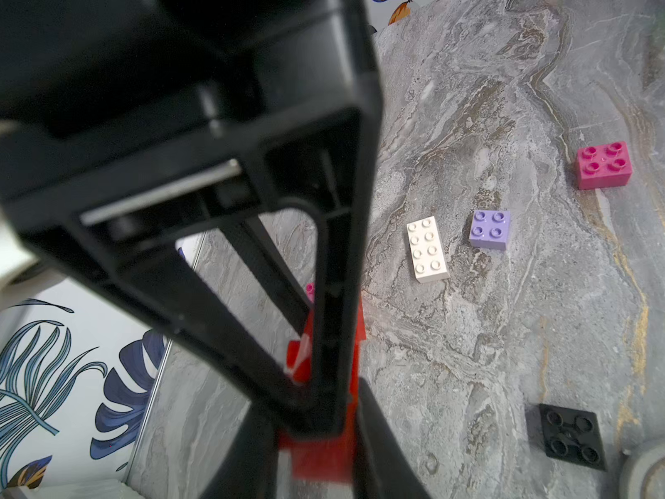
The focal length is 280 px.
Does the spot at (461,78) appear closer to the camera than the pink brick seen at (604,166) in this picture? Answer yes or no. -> no
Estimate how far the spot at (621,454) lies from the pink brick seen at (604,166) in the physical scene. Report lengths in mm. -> about 210 mm
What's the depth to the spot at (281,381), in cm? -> about 7.6 cm
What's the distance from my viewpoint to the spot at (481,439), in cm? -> about 24.9 cm
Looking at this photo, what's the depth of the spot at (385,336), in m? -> about 0.319 m
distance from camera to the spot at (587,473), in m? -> about 0.216 m
